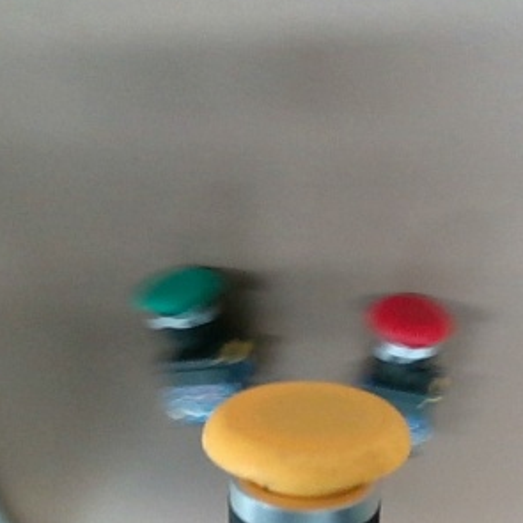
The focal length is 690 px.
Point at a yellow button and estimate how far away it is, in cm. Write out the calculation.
Location: (300, 438)
Endpoints: (202, 439), (408, 439)
Apparent span = 408 - 202 = 206 px
Real span: about 3.8 cm
Distance from the camera = focal length * real span / apparent span = 690 * 3.8 / 206 = 12.7 cm
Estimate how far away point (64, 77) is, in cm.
31.6
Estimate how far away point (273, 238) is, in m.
0.34
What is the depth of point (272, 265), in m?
0.34
